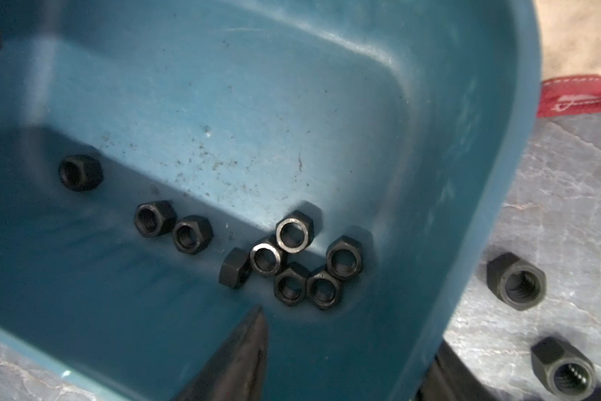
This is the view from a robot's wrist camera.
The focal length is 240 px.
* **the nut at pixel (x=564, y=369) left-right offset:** right 0.11 m
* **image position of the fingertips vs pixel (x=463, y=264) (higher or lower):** lower
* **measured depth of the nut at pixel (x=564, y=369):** 0.12 m
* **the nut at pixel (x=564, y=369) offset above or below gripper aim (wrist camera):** down 0.04 m
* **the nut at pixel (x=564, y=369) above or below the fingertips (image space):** below
